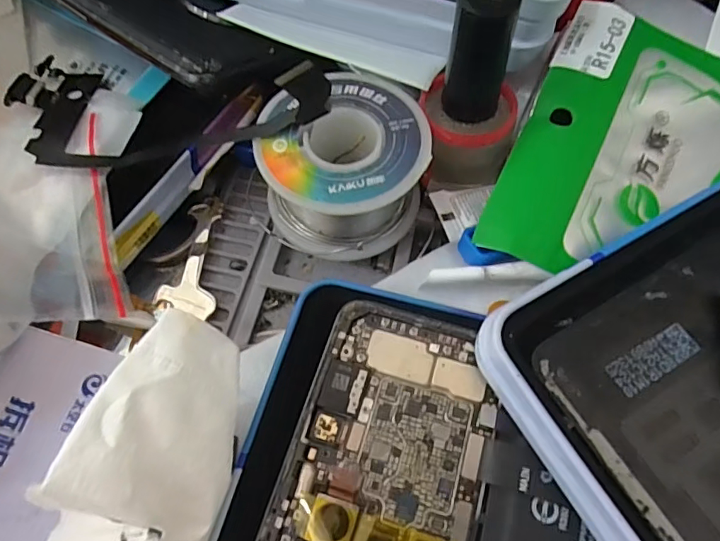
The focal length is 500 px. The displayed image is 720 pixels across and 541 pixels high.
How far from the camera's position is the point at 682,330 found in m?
0.129

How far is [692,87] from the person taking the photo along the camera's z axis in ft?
0.551

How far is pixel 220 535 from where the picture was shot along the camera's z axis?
120 millimetres

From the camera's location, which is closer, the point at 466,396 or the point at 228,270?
the point at 466,396

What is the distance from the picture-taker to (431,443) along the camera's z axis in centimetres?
12.9

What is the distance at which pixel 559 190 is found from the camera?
15.4 centimetres

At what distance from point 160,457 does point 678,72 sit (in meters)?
0.194

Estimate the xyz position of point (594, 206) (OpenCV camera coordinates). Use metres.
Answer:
(0.073, -0.020, 0.154)

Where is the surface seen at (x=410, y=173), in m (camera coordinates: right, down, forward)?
(0.015, -0.029, 0.148)

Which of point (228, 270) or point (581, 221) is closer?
point (581, 221)

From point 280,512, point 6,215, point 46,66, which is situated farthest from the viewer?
point 46,66

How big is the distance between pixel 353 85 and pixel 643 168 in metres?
0.098

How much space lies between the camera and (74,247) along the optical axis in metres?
0.150

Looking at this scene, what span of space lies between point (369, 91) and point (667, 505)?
13.9 centimetres

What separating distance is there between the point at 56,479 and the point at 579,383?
116 mm

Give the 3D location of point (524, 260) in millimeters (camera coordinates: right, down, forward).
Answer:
(50, -3, 149)

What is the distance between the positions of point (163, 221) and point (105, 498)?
0.101 meters

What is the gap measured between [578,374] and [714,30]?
155 millimetres

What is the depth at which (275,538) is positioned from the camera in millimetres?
120

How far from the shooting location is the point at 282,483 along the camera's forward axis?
125 mm

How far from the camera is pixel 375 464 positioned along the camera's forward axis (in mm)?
128

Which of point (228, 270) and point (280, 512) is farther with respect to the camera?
point (228, 270)

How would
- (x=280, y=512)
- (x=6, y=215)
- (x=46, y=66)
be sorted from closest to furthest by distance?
(x=280, y=512), (x=6, y=215), (x=46, y=66)
